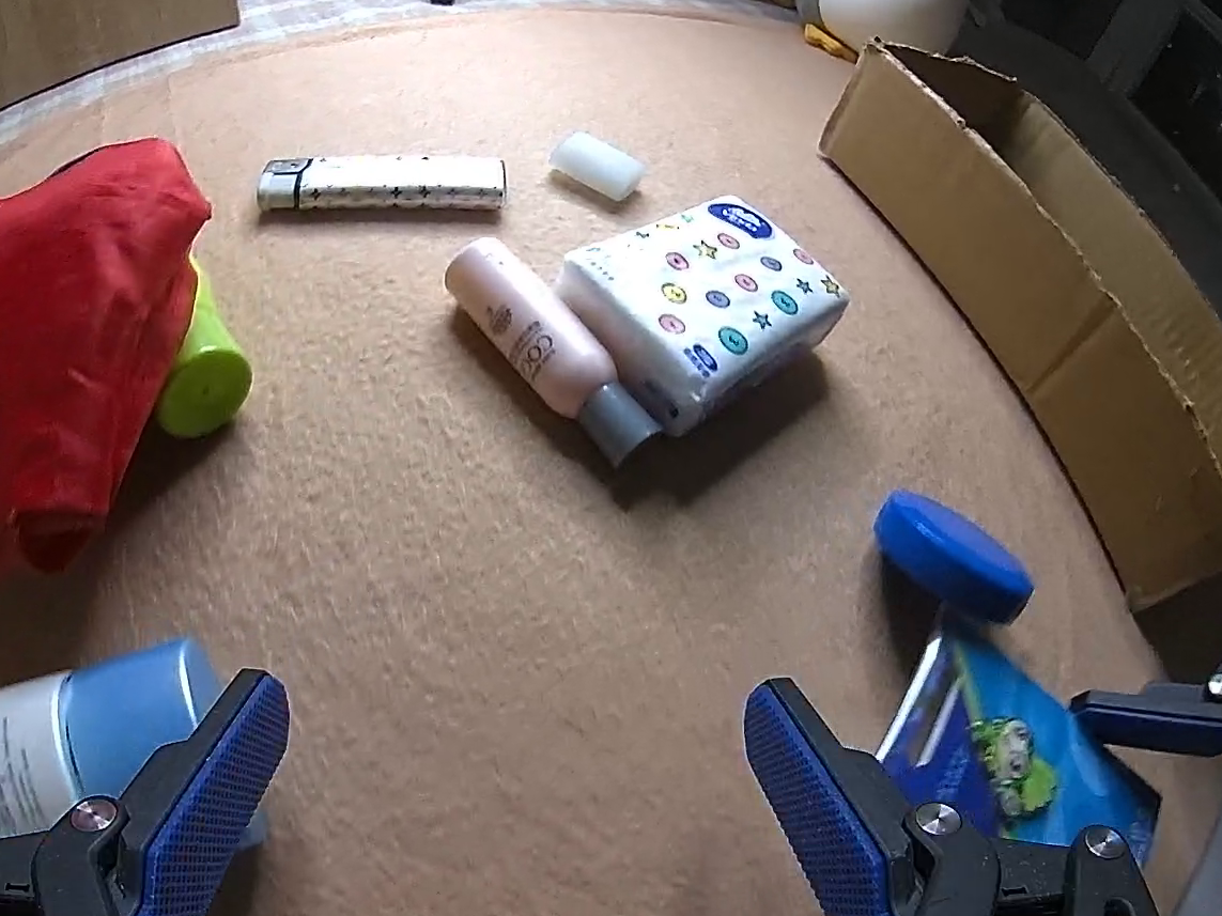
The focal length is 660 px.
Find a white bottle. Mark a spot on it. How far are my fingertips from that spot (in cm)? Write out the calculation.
Where the fingertips would meet: at (517, 668), depth: about 13.1 cm
White bottle: at (515, 309), depth: about 16.2 cm
Forward = object depth - fingertip depth = 16.2 - 13.1 = 3.1 cm
Right of the fingertips: about -0.1 cm
Down from the fingertips: about -8.2 cm
Distance = sqrt(forward^2 + right^2 + down^2) = sqrt(3.1^2 + (-0.1)^2 + (-8.2)^2) = 8.8 cm
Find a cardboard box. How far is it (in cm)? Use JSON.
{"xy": [1062, 276], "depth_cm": 16.4}
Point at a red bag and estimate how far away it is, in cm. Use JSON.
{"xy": [34, 324], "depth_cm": 10.2}
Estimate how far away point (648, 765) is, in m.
0.13
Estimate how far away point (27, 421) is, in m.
0.10
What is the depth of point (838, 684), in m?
0.15
